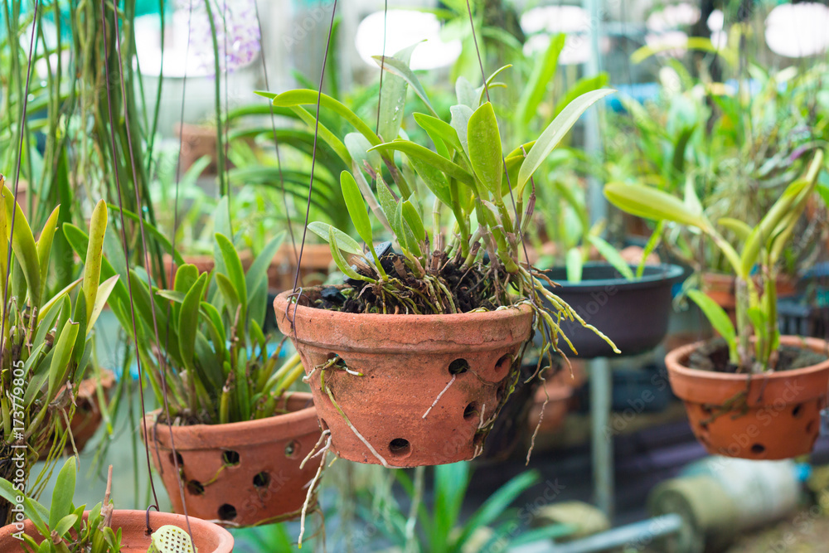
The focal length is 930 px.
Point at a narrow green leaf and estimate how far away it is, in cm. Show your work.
Location: (94, 255)
Endpoints: (87, 319), (100, 200)
Size in pixels = √((100 - 87)² + (319 - 200)²) = 120 px
True size ≈ 9.7 cm
Distance = focal length · true size / size in pixels = 930 · 9.7 / 120 = 75.2 cm
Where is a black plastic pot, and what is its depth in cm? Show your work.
Location: (616, 308)
Endpoints: (561, 324), (671, 299)
Size in pixels = √((671 - 561)² + (324 - 299)²) = 113 px
True size ≈ 13.4 cm
Distance = focal length · true size / size in pixels = 930 · 13.4 / 113 = 110.3 cm
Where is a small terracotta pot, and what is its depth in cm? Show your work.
Location: (408, 377)
Endpoints: (306, 370), (510, 385)
Size in pixels = √((510 - 306)² + (385 - 370)²) = 205 px
True size ≈ 16.7 cm
Distance = focal length · true size / size in pixels = 930 · 16.7 / 205 = 75.8 cm
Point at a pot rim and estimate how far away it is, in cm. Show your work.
Location: (397, 317)
Endpoints: (275, 308), (524, 315)
Size in pixels = √((524 - 275)² + (315 - 308)²) = 249 px
True size ≈ 19.8 cm
Distance = focal length · true size / size in pixels = 930 · 19.8 / 249 = 74.0 cm
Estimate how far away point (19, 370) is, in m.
0.757
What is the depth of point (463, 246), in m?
0.834
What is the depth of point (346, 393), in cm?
76.6
